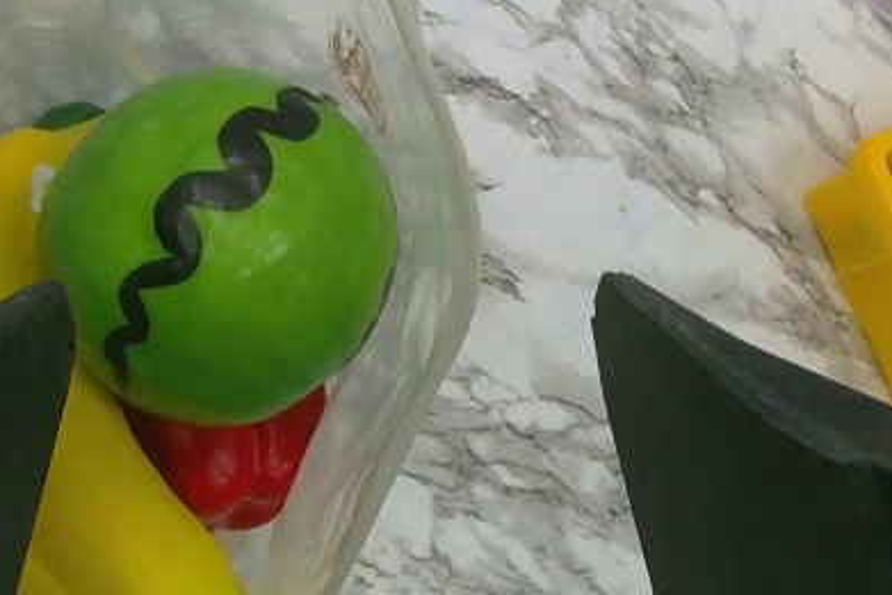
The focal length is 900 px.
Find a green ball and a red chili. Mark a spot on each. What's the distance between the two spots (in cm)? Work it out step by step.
Green ball: pixel (220, 242), depth ~ 17.2 cm
Red chili: pixel (231, 473), depth ~ 21.2 cm
Difference across the image ~ 5.8 cm
Depth difference = 21.2 - 17.2 = 4.0 cm
Distance = sqrt(difference across the image**2 + depth difference**2) = sqrt(5.8**2 + 4.0**2) = 7.0 cm
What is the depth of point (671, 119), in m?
0.502
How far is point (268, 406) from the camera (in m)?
0.189
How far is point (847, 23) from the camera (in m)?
0.582
